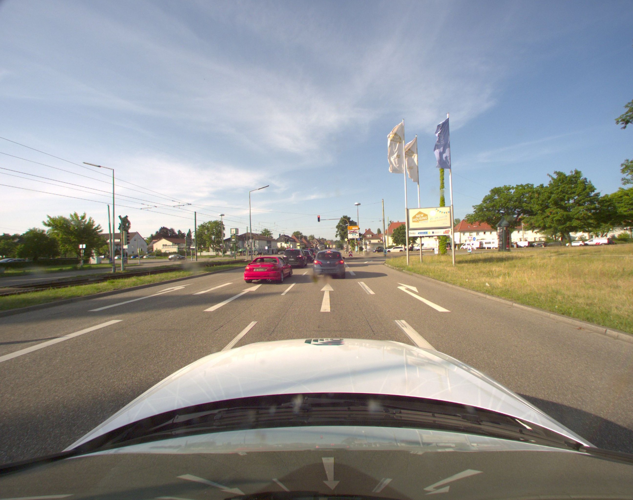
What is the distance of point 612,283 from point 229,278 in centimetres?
1598

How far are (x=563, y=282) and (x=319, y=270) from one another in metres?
9.83

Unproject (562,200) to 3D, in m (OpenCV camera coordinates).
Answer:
(36.50, -7.15, 35.83)

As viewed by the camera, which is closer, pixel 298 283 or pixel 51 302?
pixel 51 302

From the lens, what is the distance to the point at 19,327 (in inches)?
190

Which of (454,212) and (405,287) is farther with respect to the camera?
(454,212)

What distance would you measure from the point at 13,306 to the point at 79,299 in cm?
133

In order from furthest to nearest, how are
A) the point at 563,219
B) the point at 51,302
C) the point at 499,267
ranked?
1. the point at 563,219
2. the point at 499,267
3. the point at 51,302

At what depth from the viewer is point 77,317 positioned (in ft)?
18.1

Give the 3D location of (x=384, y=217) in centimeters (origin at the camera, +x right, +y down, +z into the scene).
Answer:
(1101, -532, 4107)

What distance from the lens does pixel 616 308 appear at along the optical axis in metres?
5.24

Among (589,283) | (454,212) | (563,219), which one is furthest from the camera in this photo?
(563,219)

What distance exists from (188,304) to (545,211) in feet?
168

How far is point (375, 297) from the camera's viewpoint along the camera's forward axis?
7.26m

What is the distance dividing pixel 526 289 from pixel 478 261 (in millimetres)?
13634

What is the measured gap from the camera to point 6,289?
38.4 ft

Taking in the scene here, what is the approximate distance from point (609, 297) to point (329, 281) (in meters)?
8.76

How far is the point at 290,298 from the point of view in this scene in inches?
290

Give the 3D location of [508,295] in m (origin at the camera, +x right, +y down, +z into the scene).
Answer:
(5.42, 1.35, 6.85)

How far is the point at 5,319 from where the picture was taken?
538 cm

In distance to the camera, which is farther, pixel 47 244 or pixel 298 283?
pixel 47 244

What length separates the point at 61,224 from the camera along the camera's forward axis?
45.0 metres

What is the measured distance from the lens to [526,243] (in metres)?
71.0
